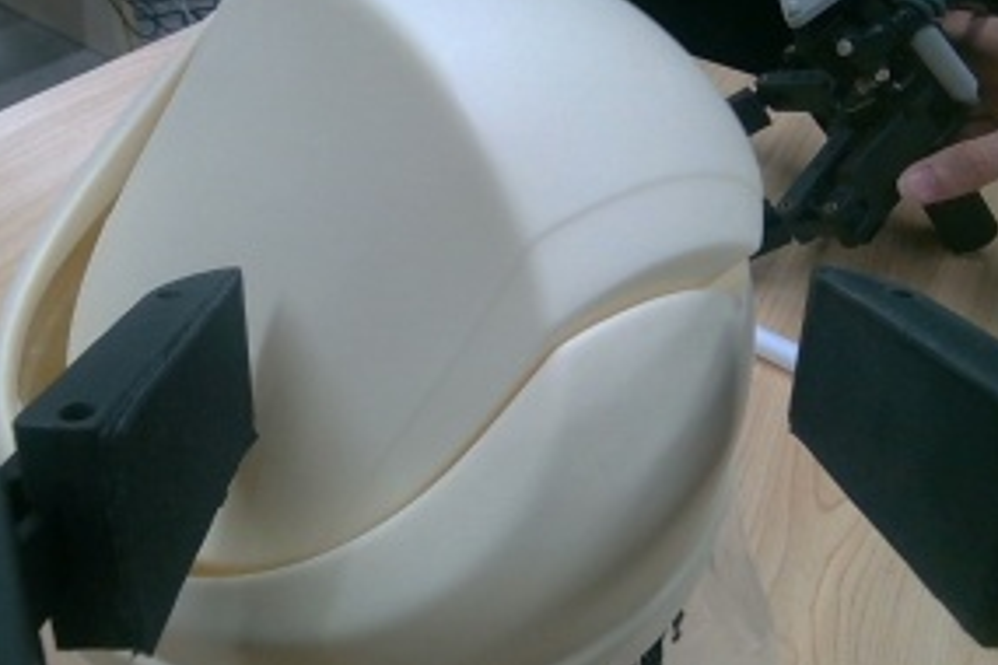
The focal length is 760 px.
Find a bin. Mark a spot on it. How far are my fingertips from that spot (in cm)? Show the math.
Where the fingertips would meet: pixel (510, 320), depth ≈ 11.4 cm
Bin: pixel (439, 239), depth ≈ 9.8 cm
Ahead = object depth - fingertip depth = 9.8 - 11.4 = -1.6 cm
Right of the fingertips ≈ -1.0 cm
Down from the fingertips ≈ -1.1 cm
Distance = √(ahead² + right² + down²) = √((-1.6)² + (-1.0)² + (-1.1)²) = 2.2 cm
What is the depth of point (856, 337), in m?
0.088
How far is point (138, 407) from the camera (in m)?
0.068
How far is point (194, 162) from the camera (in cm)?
12.6
